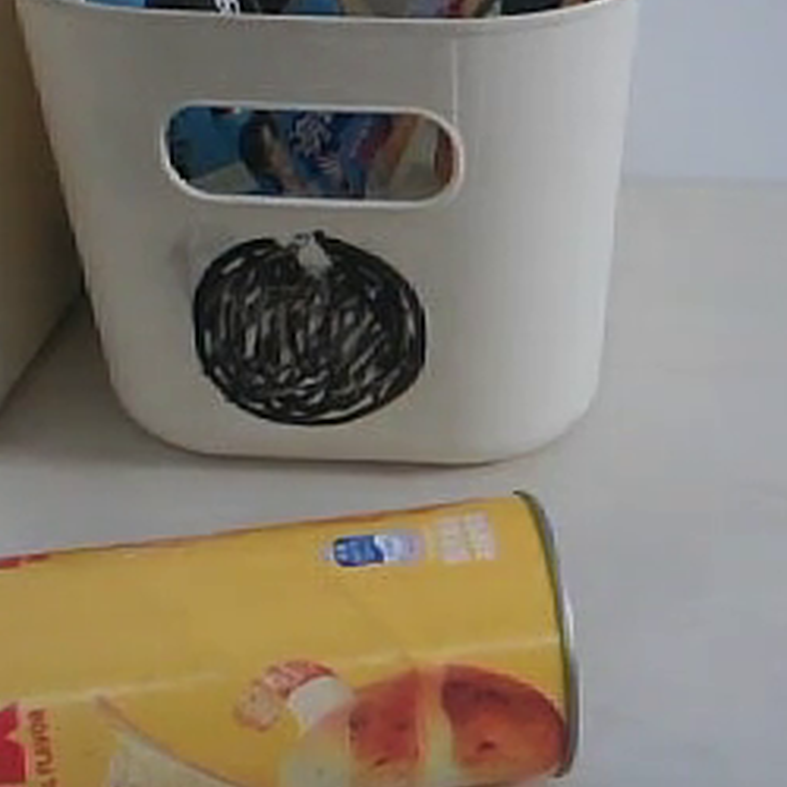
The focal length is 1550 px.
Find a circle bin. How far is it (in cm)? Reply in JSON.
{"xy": [483, 272], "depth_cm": 43.5}
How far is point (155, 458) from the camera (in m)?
0.485
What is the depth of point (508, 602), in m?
0.334
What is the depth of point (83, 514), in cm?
46.1
